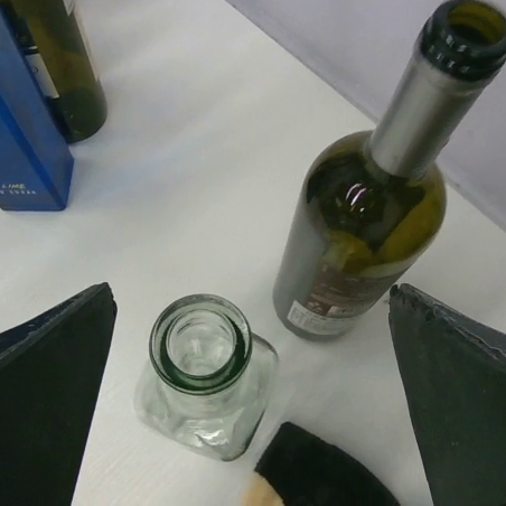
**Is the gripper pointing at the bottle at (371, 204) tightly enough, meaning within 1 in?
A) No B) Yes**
A

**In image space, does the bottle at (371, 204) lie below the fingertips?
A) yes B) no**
B

